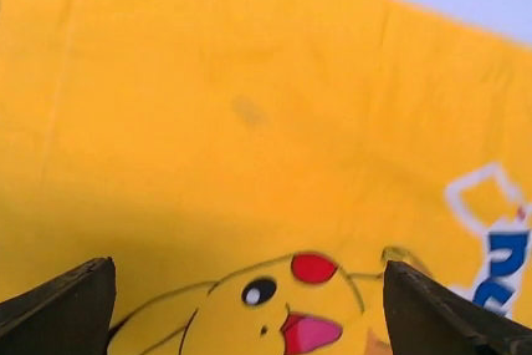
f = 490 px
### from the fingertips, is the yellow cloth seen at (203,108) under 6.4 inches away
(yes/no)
No.

